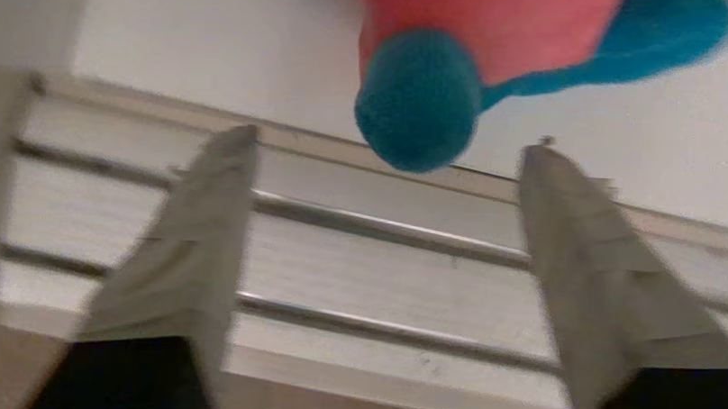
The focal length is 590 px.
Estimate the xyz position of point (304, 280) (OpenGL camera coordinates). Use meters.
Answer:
(-0.023, -0.029, -0.225)

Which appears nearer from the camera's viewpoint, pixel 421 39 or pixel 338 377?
pixel 421 39

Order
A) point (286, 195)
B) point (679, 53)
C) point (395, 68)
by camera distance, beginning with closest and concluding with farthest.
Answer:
point (395, 68)
point (679, 53)
point (286, 195)

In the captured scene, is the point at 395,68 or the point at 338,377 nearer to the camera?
the point at 395,68

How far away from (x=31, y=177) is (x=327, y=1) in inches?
4.84

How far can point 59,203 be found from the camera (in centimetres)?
21.0

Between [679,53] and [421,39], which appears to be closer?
[421,39]

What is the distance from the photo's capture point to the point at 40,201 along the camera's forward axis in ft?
0.681

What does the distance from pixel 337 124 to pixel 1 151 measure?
0.114 meters

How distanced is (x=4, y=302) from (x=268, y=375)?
103 millimetres

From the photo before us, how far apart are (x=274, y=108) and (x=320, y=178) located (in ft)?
0.101

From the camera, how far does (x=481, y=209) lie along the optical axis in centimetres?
22.4

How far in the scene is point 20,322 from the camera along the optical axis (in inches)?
8.55

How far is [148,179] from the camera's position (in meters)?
0.212

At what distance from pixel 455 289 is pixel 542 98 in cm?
7.9

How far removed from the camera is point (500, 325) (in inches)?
9.26

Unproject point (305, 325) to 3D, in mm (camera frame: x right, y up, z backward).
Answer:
(-23, -47, -229)

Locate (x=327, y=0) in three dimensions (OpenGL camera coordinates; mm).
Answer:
(-13, 72, -203)

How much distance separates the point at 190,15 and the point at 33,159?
76 mm

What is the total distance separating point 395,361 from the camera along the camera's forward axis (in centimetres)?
23.5

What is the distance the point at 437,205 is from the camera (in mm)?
223

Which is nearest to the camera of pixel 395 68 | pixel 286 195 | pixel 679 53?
pixel 395 68

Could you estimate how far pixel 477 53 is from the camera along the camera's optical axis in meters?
0.152
